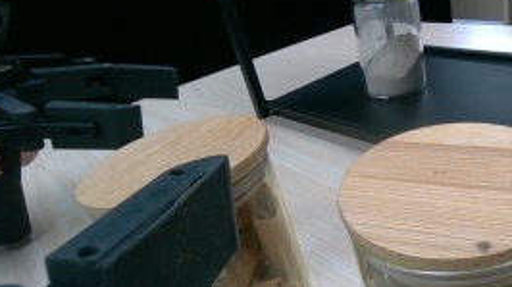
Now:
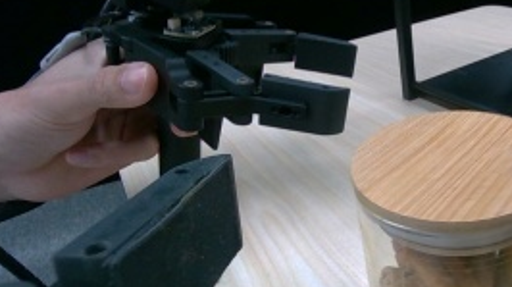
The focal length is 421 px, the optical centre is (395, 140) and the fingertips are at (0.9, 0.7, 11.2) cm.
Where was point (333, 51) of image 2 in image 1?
[152, 76]
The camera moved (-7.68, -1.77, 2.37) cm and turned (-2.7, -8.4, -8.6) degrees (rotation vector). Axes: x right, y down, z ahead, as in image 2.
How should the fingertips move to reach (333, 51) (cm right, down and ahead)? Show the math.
Match in image 1: (152, 76)
Lens distortion: small
Without the rotation = (152, 76) rotated by (2.7, 8.4, 8.6) degrees = (239, 31)
Parallax in x = 239 − 333 = -94 px
Pixels from centre = 239 − 395 = -156 px
Depth = (focal length × move right − pixels from centre × move ahead) / parallax = (421 × (-7.68) − (-156) × 2.37) / (-94) = (-3233.28 − (-369.72)) / (-94) = -2863.56 / (-94) = 30.5 cm
Right of the camera = (x − centre x) × depth / focal length = (333 − 395) × 30.5 / 421 = -4.5 cm
Down from the camera = (y − centre y) × depth / focal length = (51 − 140) × 30.5 / 421 = -6.4 cm
Offset = (right, down, depth) − fingertips = (-4.5, -6.4, 30.5) − (0.9, 0.7, 11.2) = (-5.4, -7.1, 19.3) cm
Between the fingers? no
